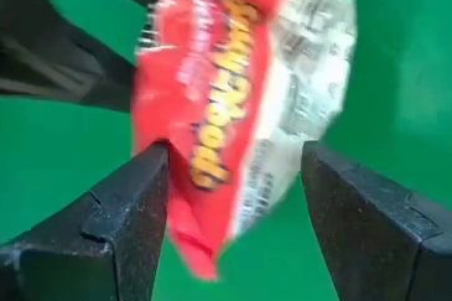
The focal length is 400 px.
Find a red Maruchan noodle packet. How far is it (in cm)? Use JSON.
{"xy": [247, 45], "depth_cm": 10.3}
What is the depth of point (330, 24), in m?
0.114
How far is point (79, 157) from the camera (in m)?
0.263
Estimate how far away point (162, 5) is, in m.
0.113
